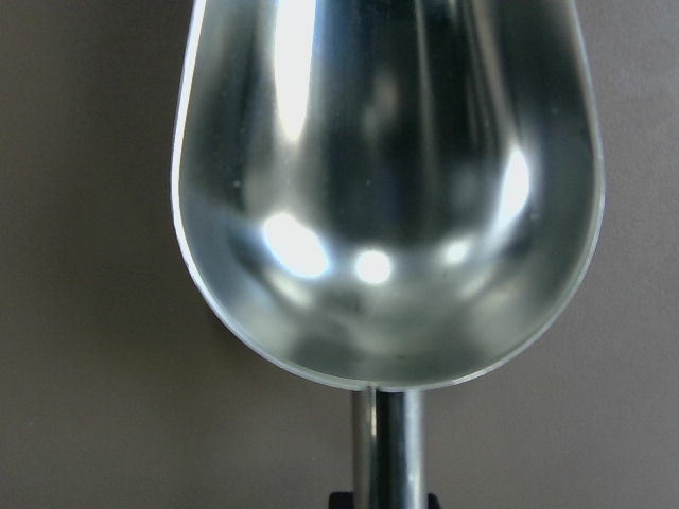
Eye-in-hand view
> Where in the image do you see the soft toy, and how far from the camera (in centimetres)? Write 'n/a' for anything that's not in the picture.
n/a
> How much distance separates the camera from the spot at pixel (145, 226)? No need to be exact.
16 centimetres
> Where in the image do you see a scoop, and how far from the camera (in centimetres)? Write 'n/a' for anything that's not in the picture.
(388, 190), 14 centimetres
